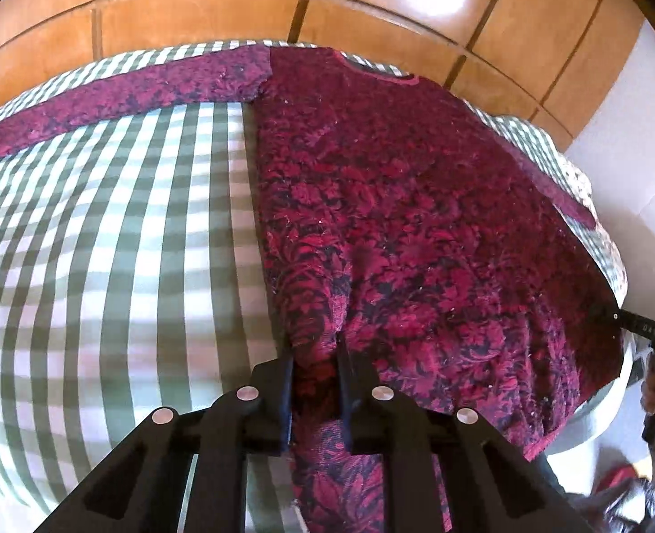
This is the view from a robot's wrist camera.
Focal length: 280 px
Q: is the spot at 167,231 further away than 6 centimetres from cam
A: Yes.
